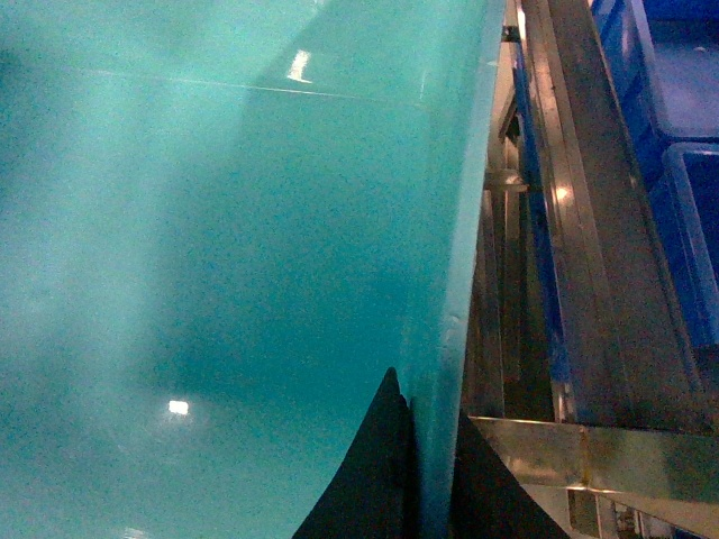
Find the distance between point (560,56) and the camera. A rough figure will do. About 44cm
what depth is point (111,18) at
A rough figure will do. About 18cm
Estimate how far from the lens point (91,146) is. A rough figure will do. About 20cm
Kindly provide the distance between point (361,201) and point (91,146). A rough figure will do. About 12cm
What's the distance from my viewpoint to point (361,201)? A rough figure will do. About 19cm
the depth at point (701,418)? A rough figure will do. About 25cm
